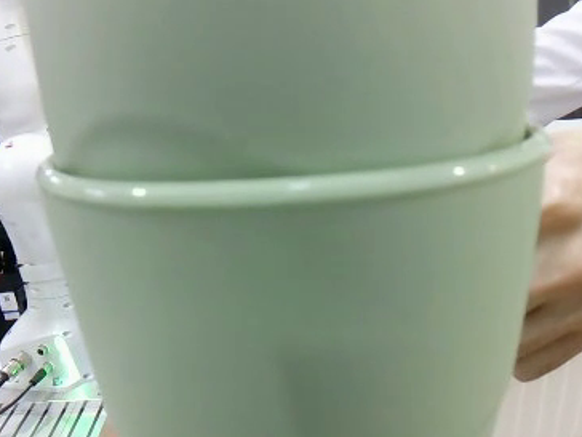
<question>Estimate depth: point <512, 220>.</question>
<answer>That's 65 millimeters.</answer>
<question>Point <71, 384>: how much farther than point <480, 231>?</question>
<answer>765 millimeters behind.</answer>
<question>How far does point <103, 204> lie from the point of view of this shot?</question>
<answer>60 millimeters or so.</answer>
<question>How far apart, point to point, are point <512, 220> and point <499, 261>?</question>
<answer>Roughly 5 millimeters in a straight line.</answer>
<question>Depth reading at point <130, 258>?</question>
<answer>Around 62 millimeters.</answer>
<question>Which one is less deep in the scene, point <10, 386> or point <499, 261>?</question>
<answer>Should be point <499, 261>.</answer>
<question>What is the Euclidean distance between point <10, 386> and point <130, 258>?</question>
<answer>Close to 899 millimeters.</answer>
